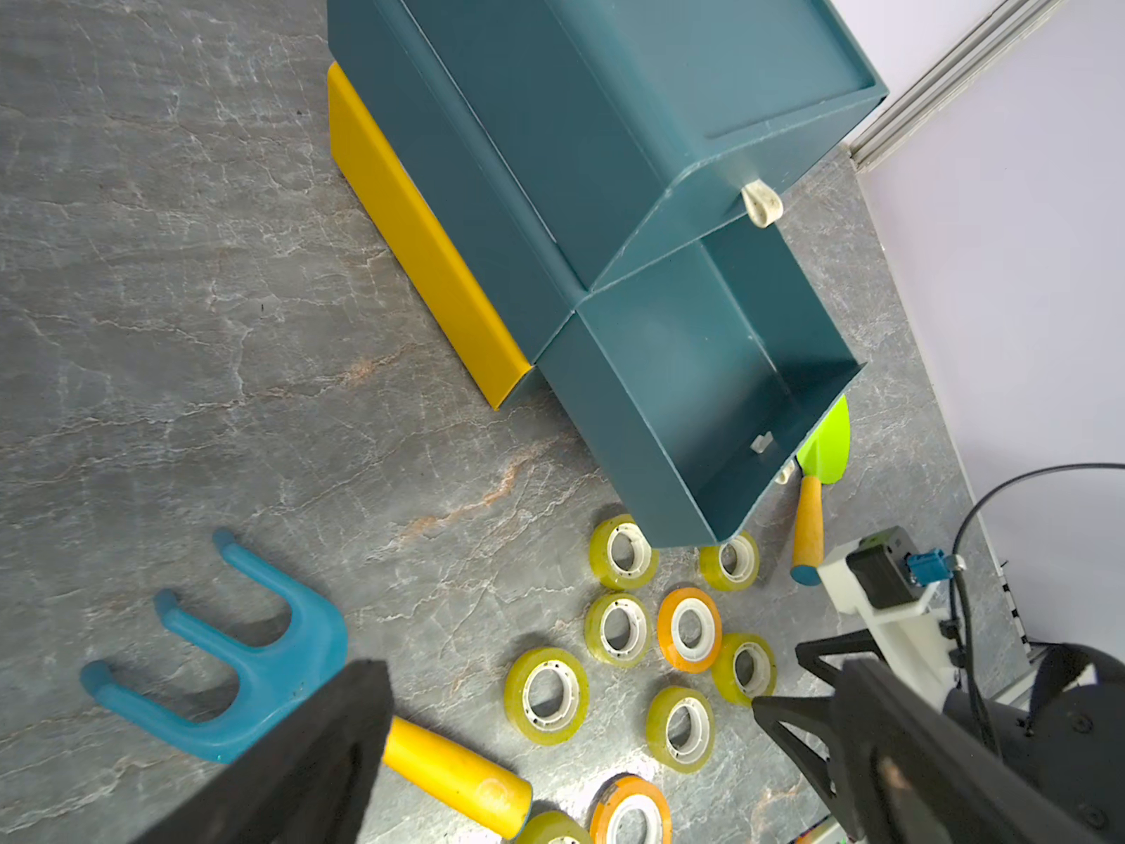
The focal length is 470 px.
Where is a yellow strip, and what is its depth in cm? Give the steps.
Location: (361, 150)
Edges: (329, 100), (512, 388)
Apparent span = √((512 - 329)² + (388 - 100)²) = 341 px
Real span ≈ 20.2 cm
Distance = focal length × real span / apparent span = 470 × 20.2 / 341 = 27.8 cm
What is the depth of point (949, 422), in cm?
69.7
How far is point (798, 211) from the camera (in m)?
0.607
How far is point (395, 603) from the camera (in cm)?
27.3
